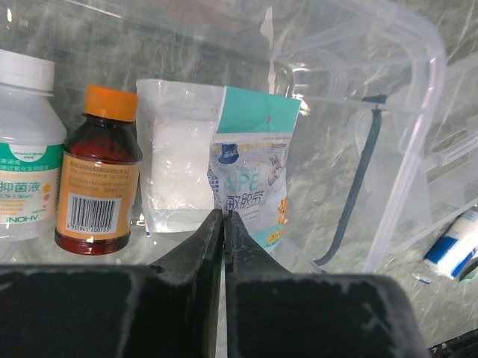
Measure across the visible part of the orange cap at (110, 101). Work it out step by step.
Actual size ~ 1.6 cm
Edges: (108, 118), (113, 90)
Size in the image = sqrt((113 - 108)**2 + (118 - 90)**2) = 28 px
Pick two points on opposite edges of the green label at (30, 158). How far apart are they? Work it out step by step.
Actual size ~ 1.4 cm
Edges: (30, 171), (31, 146)
Size in the image = sqrt((31 - 30)**2 + (171 - 146)**2) = 25 px
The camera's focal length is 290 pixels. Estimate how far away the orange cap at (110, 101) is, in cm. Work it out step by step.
Depth = focal length * actual size / size in the image = 290 * 1.6 / 28 = 16.6 cm
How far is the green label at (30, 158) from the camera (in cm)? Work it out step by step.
Depth = focal length * actual size / size in the image = 290 * 1.4 / 25 = 16.2 cm
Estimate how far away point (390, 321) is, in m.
0.03
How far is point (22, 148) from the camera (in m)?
0.15
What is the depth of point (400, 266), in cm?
34.4
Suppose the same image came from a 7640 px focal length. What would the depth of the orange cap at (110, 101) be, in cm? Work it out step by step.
Depth = focal length * actual size / size in the image = 7640 * 1.6 / 28 = 436.6 cm
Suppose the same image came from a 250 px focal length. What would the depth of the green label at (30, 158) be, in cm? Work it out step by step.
Depth = focal length * actual size / size in the image = 250 * 1.4 / 25 = 14.0 cm
